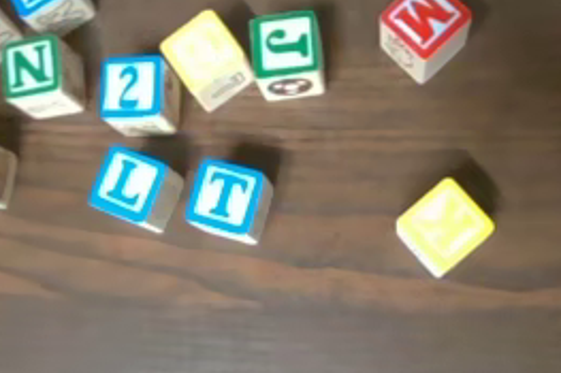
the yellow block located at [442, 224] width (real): 3.1 centimetres.
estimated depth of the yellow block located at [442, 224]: 29.2 centimetres.
